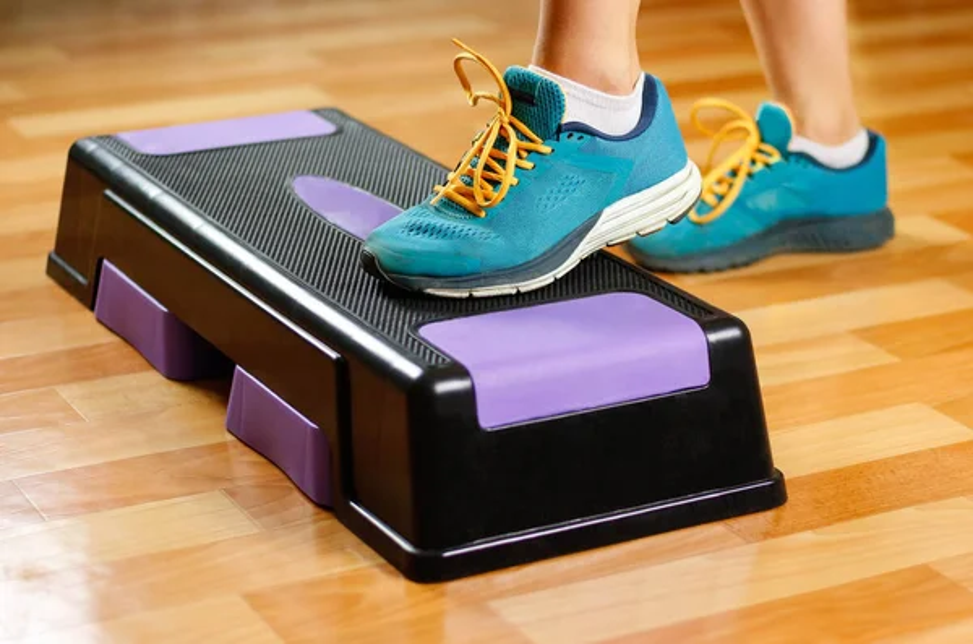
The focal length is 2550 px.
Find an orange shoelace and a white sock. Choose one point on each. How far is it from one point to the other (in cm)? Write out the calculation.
Orange shoelace: at (485, 150), depth: about 192.1 cm
White sock: at (599, 104), depth: about 196.9 cm
Difference across the image: about 9.6 cm
Depth difference = 196.9 - 192.1 = 4.8 cm
Straight-line distance = sqrt(difference across the image^2 + depth difference^2) = sqrt(9.6^2 + 4.8^2) = 10.7 cm
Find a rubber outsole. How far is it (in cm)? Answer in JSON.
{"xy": [571, 247], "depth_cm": 193.6}
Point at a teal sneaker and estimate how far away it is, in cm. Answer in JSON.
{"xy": [534, 195], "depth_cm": 192.7}
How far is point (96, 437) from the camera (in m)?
1.96
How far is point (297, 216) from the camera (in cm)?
204.5
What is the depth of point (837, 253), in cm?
239.2
